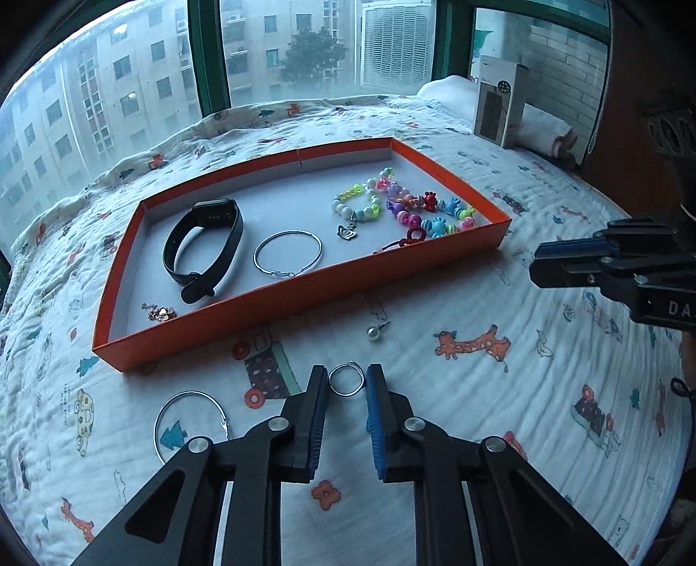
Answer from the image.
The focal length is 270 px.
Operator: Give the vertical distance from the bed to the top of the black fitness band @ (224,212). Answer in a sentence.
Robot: Measured up from the bed, the highest point of the black fitness band @ (224,212) is at 23 millimeters.
